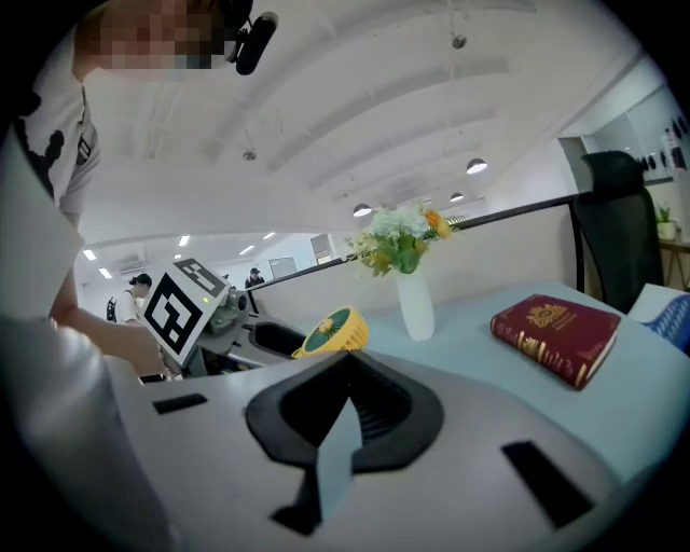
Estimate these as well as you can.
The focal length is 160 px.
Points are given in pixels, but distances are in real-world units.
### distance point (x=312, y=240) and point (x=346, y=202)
Approx. 187 centimetres

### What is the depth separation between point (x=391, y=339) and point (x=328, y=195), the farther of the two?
Approx. 442 centimetres

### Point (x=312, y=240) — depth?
Approx. 585 centimetres

